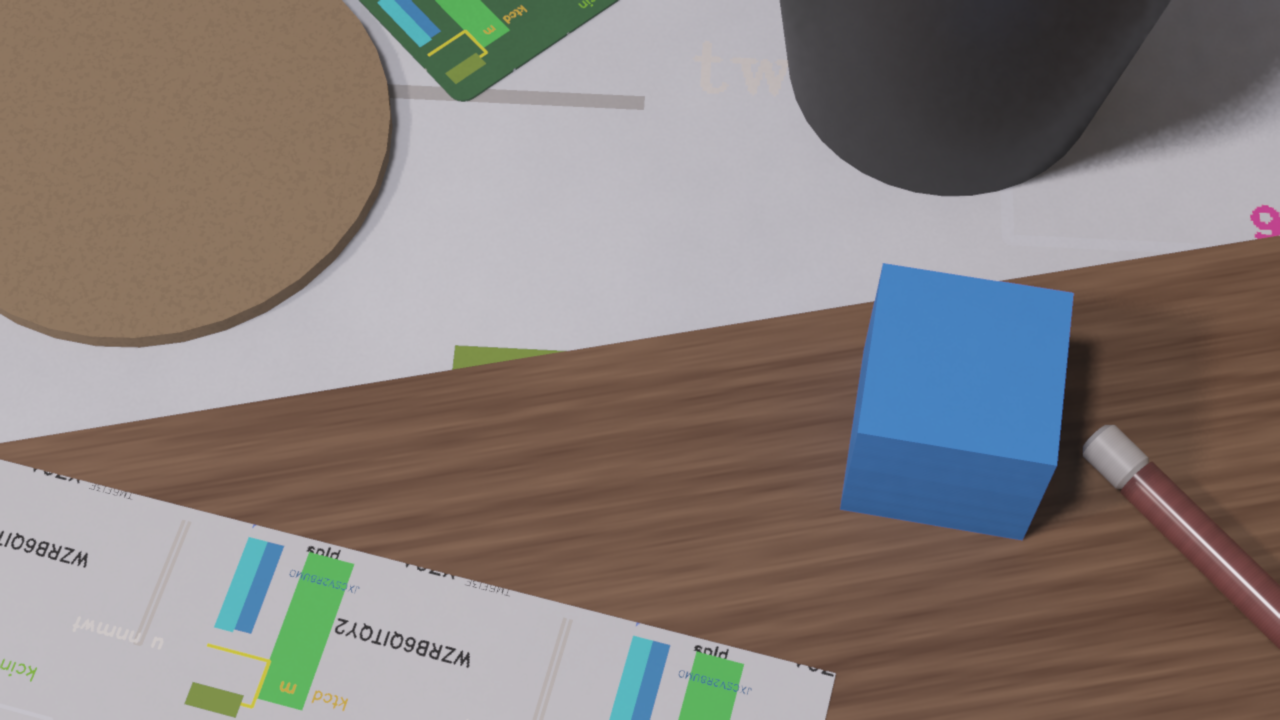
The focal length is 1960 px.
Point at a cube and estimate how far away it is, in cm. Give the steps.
Pixel: (958, 401)
Edges: (941, 526), (980, 278)
Size in the image = sqrt((980 - 941)^2 + (526 - 278)^2) = 251 px
True size: about 4.5 cm
Depth = focal length * true size / size in the image = 1960 * 4.5 / 251 = 35.1 cm
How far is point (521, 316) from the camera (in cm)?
37.1
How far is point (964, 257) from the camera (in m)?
0.376
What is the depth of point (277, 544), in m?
0.349
